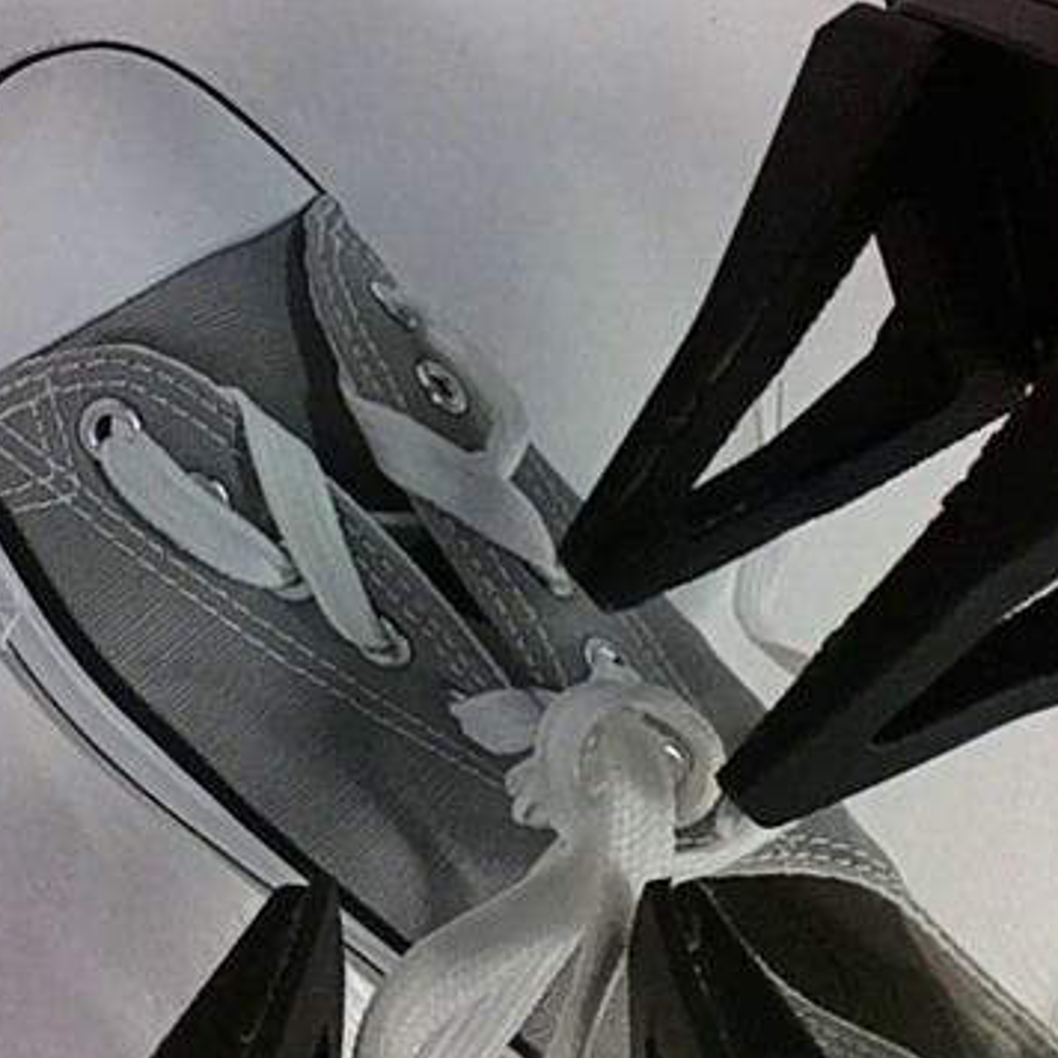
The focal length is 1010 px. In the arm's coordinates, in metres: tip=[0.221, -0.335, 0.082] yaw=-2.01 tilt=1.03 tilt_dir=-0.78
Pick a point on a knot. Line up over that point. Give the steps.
Knot: pixel (601, 759)
Spot straight below the gripper: (436, 917)
Offset right in the image ≈ 0.014 m
Offset up in the image ≈ 0.019 m
Image right, in the arm's axes = (cos(yaw), sin(yaw)) = (cos(-2.01), sin(-2.01)) = (-0.425, -0.905)
Image up, in the arm's axes = (-sin(yaw), cos(yaw)) = (0.905, -0.425)
Move = offset right * image right + offset up * image up = 0.014 * (-0.425, -0.905) + 0.019 * (0.905, -0.425) = (0.011, -0.021) m
Target = tip + move = (0.221, -0.335) + (0.011, -0.021) = (0.232, -0.356) m
Distance to move = sqrt(0.011^2 + (-0.021)^2) = 0.024 m
Lined up before the move (within 0.02 m)? 0.024 >= 0.02, so no
